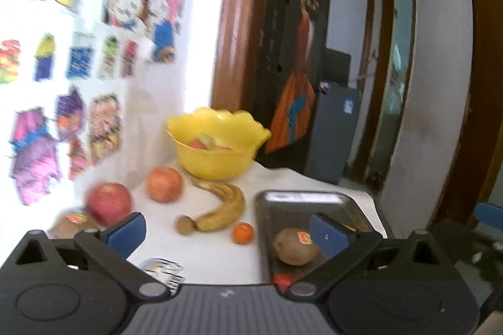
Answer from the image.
To narrow the gap between the red apple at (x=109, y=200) and the banana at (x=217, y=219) by nudging only the banana, which side of the banana do you touch, left or right, in the camera's view?
A. right B. left
A
If a push sent the red apple sliding away from the banana, which direction would it head from the camera's viewpoint, right or left?
A. right B. left
B
